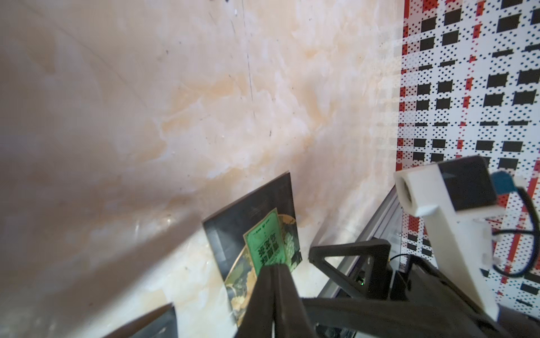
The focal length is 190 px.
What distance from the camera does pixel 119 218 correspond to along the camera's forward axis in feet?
0.284

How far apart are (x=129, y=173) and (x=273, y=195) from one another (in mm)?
98

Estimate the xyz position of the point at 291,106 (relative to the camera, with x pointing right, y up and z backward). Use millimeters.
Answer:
(17, 47, -159)

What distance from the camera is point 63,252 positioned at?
0.247 feet

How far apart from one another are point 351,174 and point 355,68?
126mm

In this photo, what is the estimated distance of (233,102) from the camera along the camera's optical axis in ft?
0.393

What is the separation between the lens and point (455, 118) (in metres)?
0.383

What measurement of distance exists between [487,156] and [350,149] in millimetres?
343

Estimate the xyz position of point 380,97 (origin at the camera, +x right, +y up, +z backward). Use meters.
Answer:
(0.175, 0.104, -0.305)

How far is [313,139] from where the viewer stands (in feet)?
0.616

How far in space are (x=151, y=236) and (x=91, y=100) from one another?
0.206ft

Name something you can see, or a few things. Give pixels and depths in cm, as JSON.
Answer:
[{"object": "green-label tea bag", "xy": [256, 234], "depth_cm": 14.8}]

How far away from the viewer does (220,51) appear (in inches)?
4.33

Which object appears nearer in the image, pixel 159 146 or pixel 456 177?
pixel 159 146

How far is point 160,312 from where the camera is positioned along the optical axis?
0.339 ft

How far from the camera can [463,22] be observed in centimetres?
33.3

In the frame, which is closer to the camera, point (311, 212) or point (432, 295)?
point (432, 295)

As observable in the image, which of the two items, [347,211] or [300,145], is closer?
[300,145]
